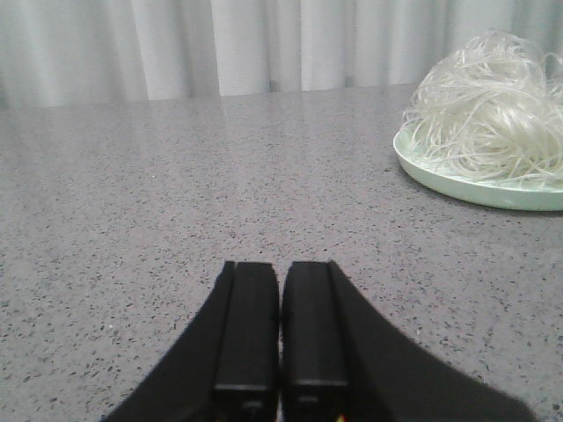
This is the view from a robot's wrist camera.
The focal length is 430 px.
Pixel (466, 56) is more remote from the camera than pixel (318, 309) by 27.0 centimetres.
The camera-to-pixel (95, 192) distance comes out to 37.5 centimetres.
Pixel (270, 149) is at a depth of 44.7 centimetres.
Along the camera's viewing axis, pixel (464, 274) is 24.0 centimetres out.
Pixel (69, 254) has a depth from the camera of 28.7 centimetres.
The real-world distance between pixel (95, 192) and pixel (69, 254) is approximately 9.9 centimetres.
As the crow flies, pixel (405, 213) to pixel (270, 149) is 18.2 centimetres.
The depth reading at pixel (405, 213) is 30.7 centimetres.
